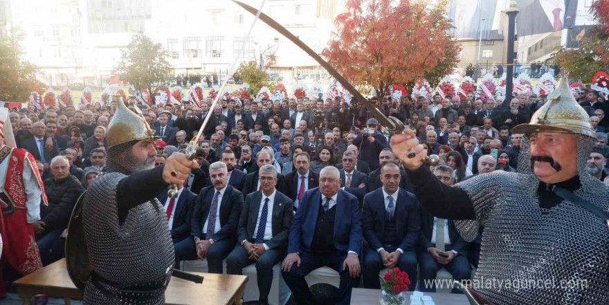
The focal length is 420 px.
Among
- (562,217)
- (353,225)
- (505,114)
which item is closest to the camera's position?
(562,217)

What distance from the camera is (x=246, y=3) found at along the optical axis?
81.3 inches

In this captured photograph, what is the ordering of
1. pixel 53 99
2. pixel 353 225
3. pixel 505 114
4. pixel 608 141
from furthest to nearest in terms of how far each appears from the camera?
pixel 53 99 → pixel 505 114 → pixel 608 141 → pixel 353 225

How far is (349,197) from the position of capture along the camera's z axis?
5395 millimetres

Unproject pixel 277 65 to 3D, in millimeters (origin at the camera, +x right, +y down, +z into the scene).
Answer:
(-2254, -7348, 35594)

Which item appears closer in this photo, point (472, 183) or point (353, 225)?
point (472, 183)

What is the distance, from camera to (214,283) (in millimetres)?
4000

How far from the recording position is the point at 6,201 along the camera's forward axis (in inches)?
197

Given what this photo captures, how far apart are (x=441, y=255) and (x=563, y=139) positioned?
3306mm

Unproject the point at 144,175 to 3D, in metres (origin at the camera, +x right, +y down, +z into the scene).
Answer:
(-0.79, 0.11, 2.07)

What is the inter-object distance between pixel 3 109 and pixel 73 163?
262 cm

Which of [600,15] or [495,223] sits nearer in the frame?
[495,223]

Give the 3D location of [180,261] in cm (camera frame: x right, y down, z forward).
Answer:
(-164, 144, 556)

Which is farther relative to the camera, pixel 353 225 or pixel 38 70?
pixel 38 70

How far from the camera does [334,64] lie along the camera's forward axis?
11.5 metres

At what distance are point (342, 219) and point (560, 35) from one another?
96.7ft

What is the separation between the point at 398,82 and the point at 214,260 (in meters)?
8.27

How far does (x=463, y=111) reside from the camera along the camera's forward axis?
11914 millimetres

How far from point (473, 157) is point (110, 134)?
7067 millimetres

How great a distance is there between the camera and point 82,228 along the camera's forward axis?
251cm

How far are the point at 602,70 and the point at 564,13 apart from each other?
15.5ft

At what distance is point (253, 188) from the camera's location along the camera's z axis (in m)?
6.79

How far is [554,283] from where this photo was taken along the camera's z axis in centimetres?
187
